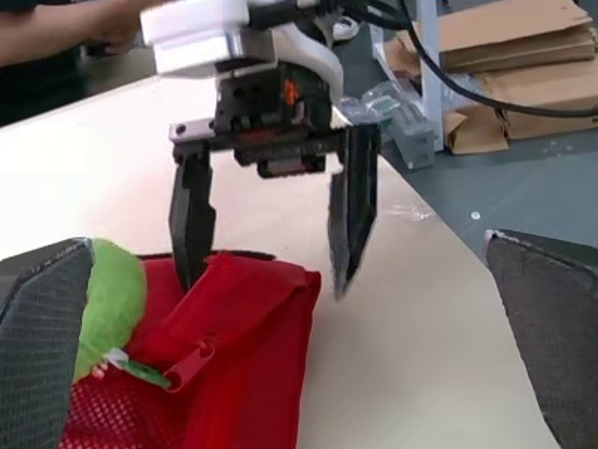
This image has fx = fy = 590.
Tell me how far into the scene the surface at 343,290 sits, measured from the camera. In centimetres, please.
27.5 cm
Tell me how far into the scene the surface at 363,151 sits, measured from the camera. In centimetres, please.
27.2 cm
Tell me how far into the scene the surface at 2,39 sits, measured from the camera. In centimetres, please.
80.8 cm
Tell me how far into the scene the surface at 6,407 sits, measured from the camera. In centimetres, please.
6.5 cm
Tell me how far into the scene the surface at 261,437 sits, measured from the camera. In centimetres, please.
26.8 cm
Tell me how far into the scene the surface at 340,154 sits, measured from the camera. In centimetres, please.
28.1 cm
